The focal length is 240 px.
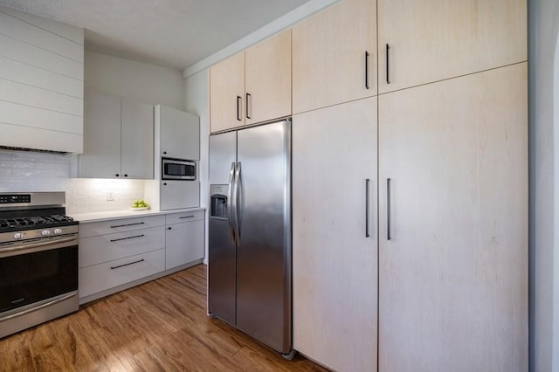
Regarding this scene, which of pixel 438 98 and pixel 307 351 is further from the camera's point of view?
pixel 307 351

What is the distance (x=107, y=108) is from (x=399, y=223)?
349 cm

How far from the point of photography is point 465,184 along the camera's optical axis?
1.12 m

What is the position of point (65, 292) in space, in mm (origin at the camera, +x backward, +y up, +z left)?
(-2363, -1048, 2092)

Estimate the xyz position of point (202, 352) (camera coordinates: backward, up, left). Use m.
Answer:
(-1.86, -1.28, 0.60)

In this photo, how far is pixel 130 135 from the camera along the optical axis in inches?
127

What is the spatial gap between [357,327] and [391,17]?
1.78 metres

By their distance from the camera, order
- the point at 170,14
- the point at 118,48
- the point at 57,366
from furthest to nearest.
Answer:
the point at 118,48, the point at 170,14, the point at 57,366

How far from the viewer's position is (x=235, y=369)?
169 centimetres

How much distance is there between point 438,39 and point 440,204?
2.62 feet

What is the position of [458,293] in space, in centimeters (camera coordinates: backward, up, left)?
(-114, -51, -85)

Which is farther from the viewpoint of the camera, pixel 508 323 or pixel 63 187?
pixel 63 187

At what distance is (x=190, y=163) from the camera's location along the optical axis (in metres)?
3.76

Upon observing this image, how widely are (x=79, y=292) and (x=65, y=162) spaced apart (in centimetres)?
153

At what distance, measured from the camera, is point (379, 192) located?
1356 millimetres

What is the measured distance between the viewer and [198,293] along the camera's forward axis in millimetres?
2859

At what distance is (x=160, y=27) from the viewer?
2.79m

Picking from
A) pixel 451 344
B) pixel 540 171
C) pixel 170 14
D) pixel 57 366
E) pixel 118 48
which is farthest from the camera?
pixel 118 48

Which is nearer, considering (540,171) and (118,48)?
(540,171)

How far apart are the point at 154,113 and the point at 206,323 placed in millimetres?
2840

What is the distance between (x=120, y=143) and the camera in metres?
3.15

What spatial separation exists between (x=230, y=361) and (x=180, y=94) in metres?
3.93

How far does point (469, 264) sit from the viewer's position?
112 centimetres
